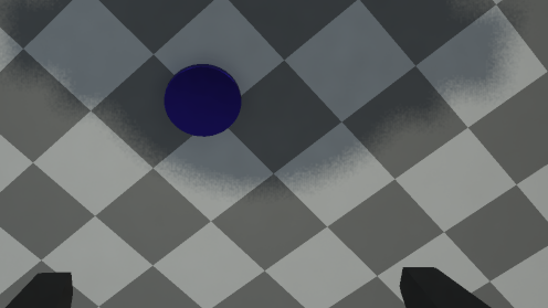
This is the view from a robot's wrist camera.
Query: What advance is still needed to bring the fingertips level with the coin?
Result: The fingertips would come level with the coin after a forward move of 5.6 cm.
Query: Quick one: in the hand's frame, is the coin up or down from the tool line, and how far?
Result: Seen from the wrist camera, the coin sits off the gripper axis vertically, at 1.0 cm up.
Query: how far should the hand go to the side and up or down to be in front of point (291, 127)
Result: Centering the claw on point (291, 127) means moving it 1.9 cm right and 0.1 cm up.
